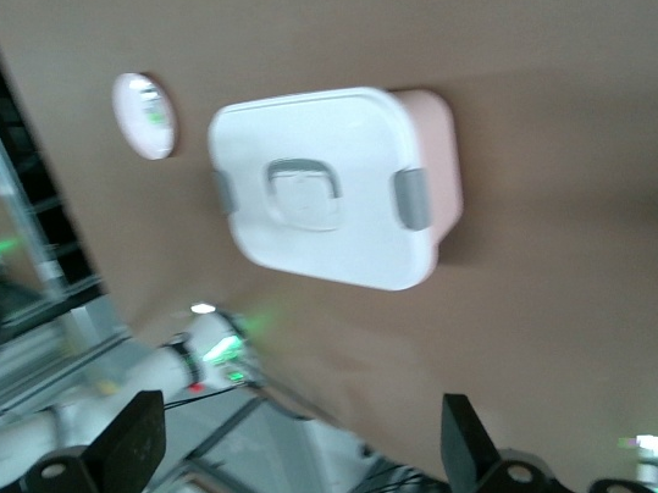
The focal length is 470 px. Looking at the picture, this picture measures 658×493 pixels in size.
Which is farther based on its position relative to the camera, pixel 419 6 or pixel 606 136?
pixel 419 6

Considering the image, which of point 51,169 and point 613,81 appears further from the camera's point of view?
point 51,169

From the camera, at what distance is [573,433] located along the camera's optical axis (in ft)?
2.196

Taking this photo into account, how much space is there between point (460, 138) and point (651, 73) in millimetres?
212

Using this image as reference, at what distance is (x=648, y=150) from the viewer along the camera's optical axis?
473 millimetres

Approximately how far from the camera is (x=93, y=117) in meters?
1.197

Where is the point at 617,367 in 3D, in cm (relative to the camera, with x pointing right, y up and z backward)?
(36.3, -15.3, -58.7)

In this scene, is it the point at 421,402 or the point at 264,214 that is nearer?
the point at 264,214

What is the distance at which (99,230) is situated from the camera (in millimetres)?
1460

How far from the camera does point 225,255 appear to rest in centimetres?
106.1

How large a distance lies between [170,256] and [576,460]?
98.8 cm

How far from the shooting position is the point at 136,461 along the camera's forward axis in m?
0.131

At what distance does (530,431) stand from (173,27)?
0.917m

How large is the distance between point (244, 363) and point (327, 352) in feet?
1.016

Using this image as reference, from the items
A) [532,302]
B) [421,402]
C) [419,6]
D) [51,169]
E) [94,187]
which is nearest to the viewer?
[419,6]

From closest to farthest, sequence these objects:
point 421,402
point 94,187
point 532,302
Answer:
1. point 532,302
2. point 421,402
3. point 94,187

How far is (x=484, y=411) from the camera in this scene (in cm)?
76.1

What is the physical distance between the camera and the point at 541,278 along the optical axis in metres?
0.604

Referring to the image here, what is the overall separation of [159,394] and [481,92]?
52.5 cm

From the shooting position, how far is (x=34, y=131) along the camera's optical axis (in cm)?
147.6

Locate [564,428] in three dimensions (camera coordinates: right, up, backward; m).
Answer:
(0.339, -0.262, -0.675)

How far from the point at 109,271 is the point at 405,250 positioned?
128.7 centimetres

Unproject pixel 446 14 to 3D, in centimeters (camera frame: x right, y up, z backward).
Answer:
(13.9, 27.5, -54.5)
